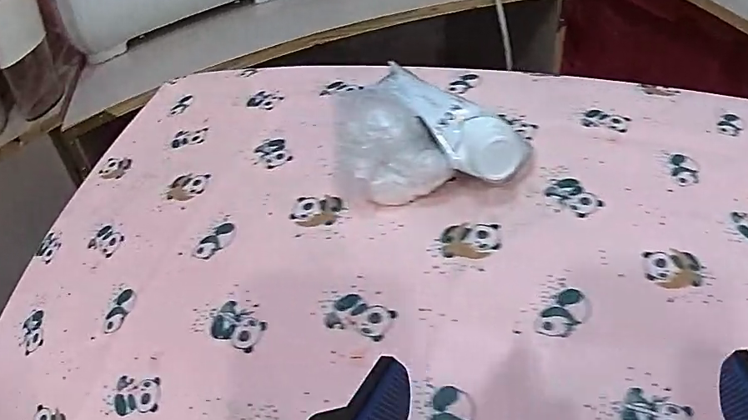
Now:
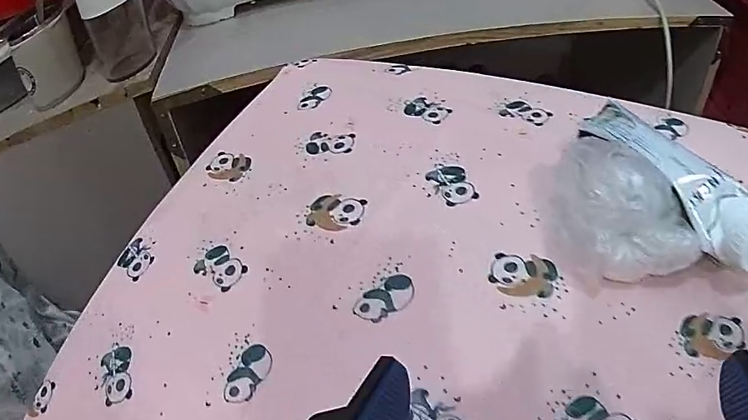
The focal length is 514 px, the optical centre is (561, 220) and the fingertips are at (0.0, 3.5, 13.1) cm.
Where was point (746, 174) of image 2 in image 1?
[528, 109]
